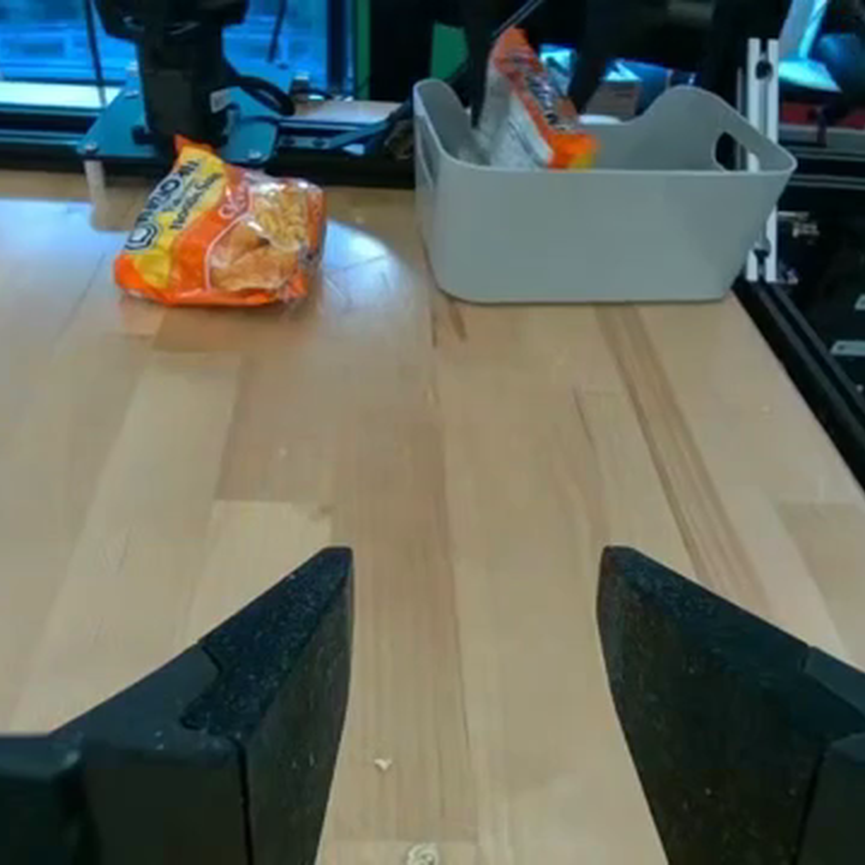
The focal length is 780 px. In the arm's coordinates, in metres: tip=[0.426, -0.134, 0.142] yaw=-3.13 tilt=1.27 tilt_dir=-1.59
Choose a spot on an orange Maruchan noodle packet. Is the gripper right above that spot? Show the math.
Orange Maruchan noodle packet: pixel (227, 241)
Going straight down, the gripper lands: below the picture
Gap right in the picture ≈ -0.091 m
Gap up in the picture ≈ 0.306 m
Picture right, in the arm's axes = (cos(yaw), sin(yaw)) = (cos(-3.13), sin(-3.13)) = (-1.000, -0.012)
Picture up, in the arm's axes = (-sin(yaw), cos(yaw)) = (0.012, -1.000)
Move = gap right × picture right + gap up × picture up = -0.091 × (-1.000, -0.012) + 0.306 × (0.012, -1.000) = (0.095, -0.305) m
New position = tip + move = (0.426, -0.134) + (0.095, -0.305) = (0.521, -0.439) m
Length of the move = √(0.095² + (-0.305)²) = 0.319 m
Lined up (within 0.02 m)? 0.319 ≥ 0.02, so no
